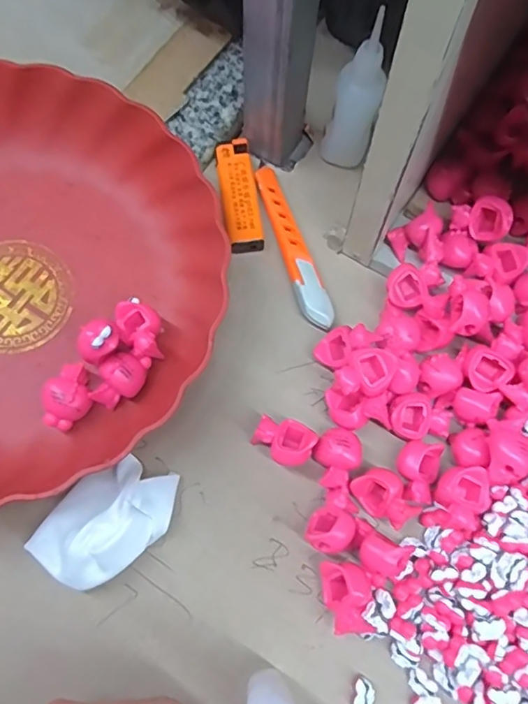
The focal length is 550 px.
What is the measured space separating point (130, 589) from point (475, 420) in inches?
8.09

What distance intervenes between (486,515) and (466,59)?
0.274 metres

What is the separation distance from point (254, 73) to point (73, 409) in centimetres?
21.8

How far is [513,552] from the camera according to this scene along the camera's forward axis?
27.6 cm

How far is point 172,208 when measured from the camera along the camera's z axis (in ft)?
1.114

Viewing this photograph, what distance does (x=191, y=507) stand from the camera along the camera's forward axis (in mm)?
304

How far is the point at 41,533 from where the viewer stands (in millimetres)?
287

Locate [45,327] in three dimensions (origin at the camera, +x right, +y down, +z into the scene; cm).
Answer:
(-12.9, -1.5, 32.9)

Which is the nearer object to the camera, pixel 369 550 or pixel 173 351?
pixel 369 550

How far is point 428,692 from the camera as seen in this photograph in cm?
26.9

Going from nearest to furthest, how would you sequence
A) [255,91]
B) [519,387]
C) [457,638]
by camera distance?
[457,638], [519,387], [255,91]

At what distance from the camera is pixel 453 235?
12.90 inches

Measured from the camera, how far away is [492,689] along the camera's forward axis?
10.18 inches

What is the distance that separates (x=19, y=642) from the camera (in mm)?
279

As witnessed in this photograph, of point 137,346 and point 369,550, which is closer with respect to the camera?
point 369,550

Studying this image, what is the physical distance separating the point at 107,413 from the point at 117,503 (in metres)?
0.057

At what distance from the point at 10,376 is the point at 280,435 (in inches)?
6.25

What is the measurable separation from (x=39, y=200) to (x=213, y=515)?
224mm

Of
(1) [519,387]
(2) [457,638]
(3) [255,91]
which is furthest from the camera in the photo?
(3) [255,91]

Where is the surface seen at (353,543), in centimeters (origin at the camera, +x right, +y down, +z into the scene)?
(4.6, 9.8, 28.4)

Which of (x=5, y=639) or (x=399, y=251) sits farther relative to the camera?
(x=399, y=251)

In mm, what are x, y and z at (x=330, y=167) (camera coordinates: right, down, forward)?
(45, -126, 379)

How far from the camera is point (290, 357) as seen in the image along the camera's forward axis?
1.101ft
